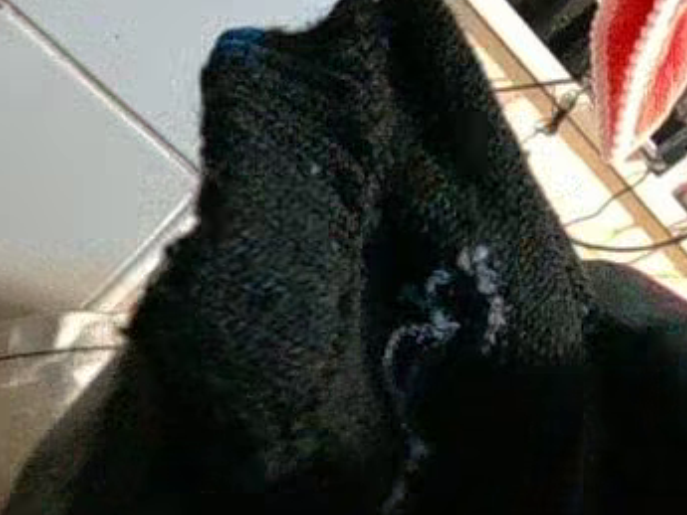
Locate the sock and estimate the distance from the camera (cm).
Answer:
(349,247), 6.7 cm

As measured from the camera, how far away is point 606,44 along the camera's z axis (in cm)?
41.5

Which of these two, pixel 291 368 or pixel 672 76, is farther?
pixel 672 76

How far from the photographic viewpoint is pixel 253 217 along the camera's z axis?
0.064m

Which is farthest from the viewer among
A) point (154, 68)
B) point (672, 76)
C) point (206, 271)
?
point (672, 76)

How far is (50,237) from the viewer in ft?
1.002

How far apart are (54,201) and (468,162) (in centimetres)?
25.8

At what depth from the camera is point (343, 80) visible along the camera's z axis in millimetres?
70

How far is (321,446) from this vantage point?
6.6 cm

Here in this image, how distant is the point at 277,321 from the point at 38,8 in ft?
0.774

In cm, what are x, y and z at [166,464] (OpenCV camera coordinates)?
(-1.4, 1.6, 6.5)

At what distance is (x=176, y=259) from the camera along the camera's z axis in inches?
2.52

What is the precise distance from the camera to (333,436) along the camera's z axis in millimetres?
67

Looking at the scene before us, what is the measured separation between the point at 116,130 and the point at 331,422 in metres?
0.242

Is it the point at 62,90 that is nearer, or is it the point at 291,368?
the point at 291,368

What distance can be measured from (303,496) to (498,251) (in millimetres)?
26

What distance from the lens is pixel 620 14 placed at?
0.396m

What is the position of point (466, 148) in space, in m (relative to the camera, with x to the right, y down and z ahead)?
(0.011, -0.009, 0.069)
